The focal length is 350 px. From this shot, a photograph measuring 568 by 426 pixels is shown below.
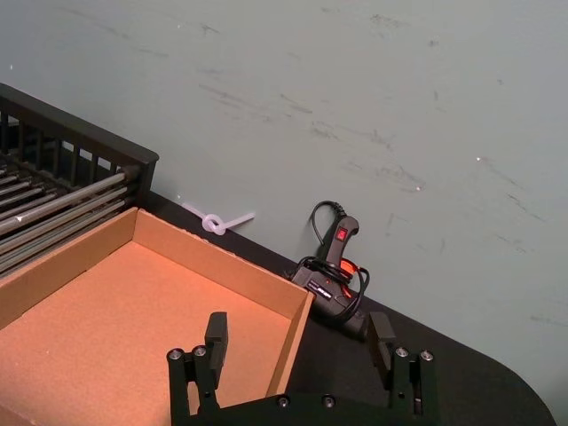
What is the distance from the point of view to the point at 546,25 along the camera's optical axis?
11.52 inches

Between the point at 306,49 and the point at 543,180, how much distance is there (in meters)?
0.265

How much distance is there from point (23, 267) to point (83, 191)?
0.235 feet

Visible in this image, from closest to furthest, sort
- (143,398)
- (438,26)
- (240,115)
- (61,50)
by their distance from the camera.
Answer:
(143,398)
(438,26)
(240,115)
(61,50)

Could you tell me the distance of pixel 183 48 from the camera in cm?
38.9

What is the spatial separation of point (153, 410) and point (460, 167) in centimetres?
34.0

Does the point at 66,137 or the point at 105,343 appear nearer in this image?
the point at 105,343

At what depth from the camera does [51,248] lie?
27.0cm

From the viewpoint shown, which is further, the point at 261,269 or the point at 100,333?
the point at 261,269

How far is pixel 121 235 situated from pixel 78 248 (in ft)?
0.186

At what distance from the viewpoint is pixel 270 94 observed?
1.238 ft

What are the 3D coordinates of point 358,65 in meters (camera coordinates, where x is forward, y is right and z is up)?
(0.343, 0.072, 0.151)

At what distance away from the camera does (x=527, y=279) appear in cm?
37.1

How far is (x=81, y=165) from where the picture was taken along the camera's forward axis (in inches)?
15.34

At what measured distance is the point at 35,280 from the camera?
252 mm

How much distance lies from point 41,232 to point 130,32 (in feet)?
0.898

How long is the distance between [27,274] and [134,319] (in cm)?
8.3

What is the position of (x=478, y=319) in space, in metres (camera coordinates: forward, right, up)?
(0.403, 0.224, -0.117)

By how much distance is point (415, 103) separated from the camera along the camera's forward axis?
1.118ft

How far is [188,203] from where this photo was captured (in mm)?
462

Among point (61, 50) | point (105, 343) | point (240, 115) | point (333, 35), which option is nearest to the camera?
point (105, 343)

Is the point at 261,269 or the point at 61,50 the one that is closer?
the point at 261,269

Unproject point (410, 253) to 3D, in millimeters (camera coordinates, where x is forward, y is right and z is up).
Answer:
(397, 142, -40)
